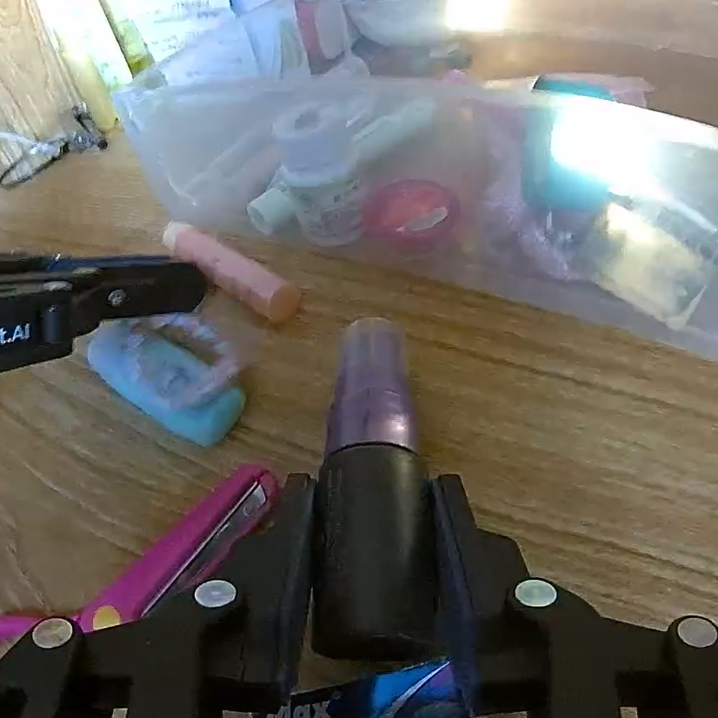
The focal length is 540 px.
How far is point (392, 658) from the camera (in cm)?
9.2
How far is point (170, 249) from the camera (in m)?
0.215
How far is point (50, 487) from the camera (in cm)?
15.8
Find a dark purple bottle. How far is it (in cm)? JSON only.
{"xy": [375, 550], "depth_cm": 9.7}
